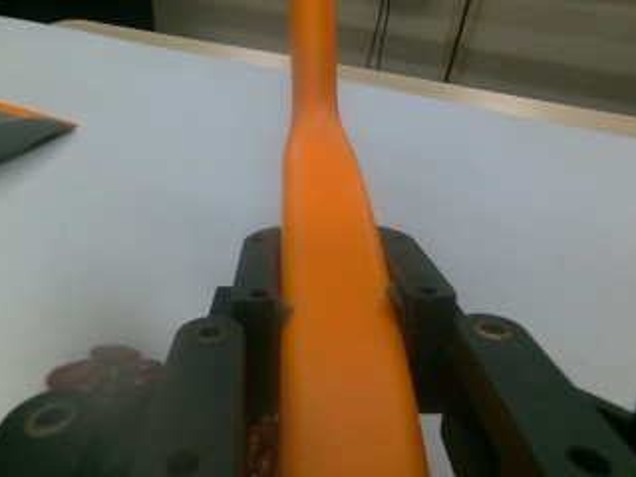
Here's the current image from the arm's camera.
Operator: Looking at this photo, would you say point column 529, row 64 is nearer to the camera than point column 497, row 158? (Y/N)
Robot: N
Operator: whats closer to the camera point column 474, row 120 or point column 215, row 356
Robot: point column 215, row 356
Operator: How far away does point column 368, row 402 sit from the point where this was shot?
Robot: 6.7 cm
